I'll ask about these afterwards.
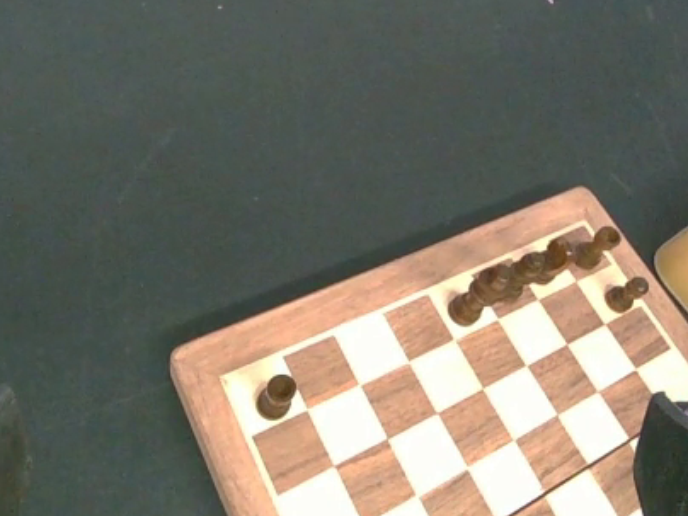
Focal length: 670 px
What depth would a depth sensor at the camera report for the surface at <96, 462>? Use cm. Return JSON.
{"value_cm": 33.0}
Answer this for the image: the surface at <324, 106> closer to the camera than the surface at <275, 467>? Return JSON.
{"value": false}
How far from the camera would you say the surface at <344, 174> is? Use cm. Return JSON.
{"value_cm": 43.4}
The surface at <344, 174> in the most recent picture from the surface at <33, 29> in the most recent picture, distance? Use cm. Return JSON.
{"value_cm": 23.0}
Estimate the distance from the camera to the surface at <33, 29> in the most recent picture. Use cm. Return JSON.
{"value_cm": 42.9}
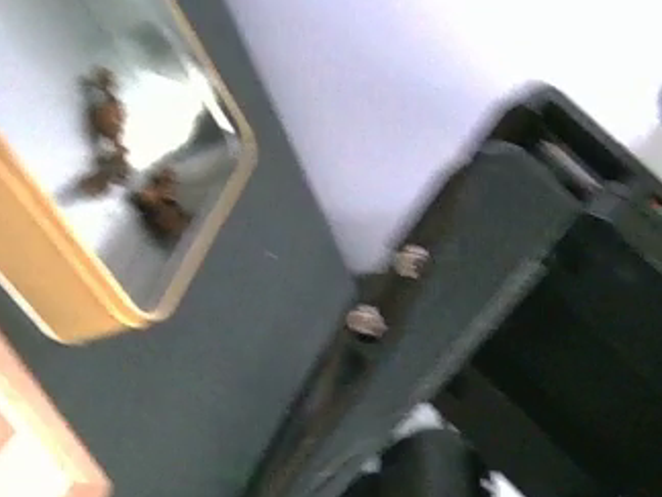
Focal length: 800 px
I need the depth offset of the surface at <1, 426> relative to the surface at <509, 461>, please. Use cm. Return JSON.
{"value_cm": 13.9}
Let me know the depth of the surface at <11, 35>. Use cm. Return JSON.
{"value_cm": 42.7}
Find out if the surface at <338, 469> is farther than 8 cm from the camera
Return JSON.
{"value": true}
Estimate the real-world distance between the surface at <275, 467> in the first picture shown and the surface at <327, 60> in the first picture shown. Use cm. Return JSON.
{"value_cm": 28.5}
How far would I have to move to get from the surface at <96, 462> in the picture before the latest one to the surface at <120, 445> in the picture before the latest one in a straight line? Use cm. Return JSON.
{"value_cm": 1.3}
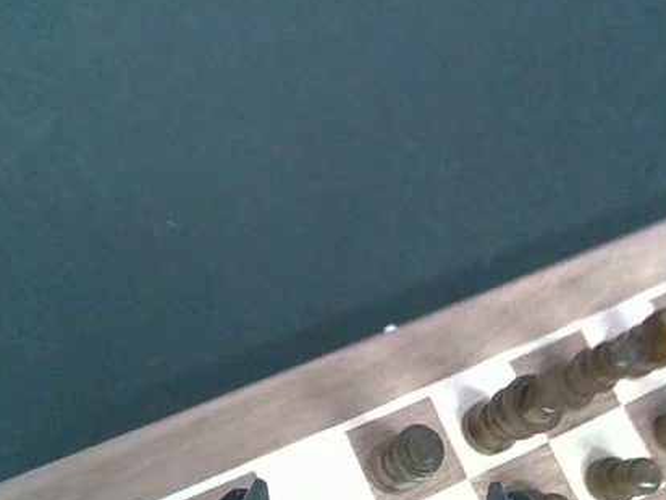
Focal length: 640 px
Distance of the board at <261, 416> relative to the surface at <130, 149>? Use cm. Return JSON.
{"value_cm": 12.9}
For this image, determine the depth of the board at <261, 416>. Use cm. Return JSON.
{"value_cm": 20.1}
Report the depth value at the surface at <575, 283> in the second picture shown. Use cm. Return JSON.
{"value_cm": 15.3}
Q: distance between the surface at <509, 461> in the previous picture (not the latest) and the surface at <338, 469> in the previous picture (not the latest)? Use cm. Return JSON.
{"value_cm": 7.7}
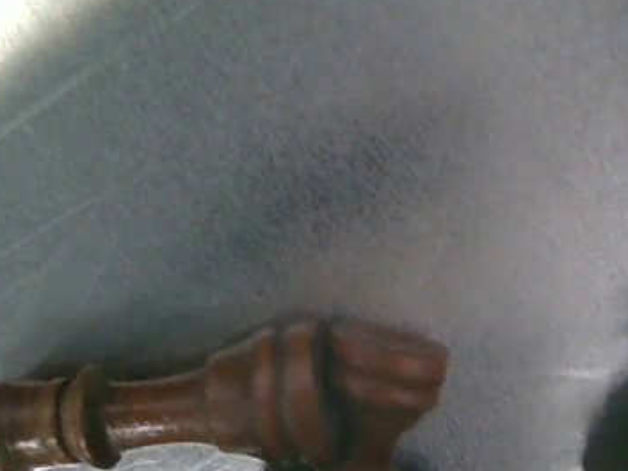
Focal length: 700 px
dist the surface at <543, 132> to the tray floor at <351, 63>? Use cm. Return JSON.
{"value_cm": 2.6}
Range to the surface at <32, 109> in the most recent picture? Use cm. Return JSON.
{"value_cm": 9.5}
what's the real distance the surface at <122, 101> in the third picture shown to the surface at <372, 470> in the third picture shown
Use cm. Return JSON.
{"value_cm": 18.4}
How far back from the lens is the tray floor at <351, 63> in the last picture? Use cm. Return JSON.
{"value_cm": 9.2}
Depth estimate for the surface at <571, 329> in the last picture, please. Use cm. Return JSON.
{"value_cm": 9.2}
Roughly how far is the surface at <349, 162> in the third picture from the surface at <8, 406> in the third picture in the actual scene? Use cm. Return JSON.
{"value_cm": 15.8}
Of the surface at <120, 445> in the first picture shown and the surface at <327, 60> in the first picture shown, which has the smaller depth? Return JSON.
{"value": "surface at <120, 445> in the first picture shown"}
